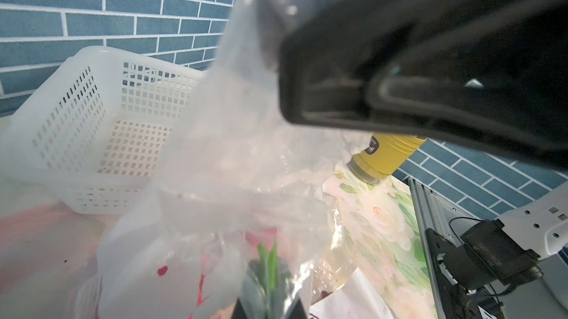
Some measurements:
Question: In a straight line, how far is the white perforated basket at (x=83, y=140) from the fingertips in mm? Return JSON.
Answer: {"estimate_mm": 330}

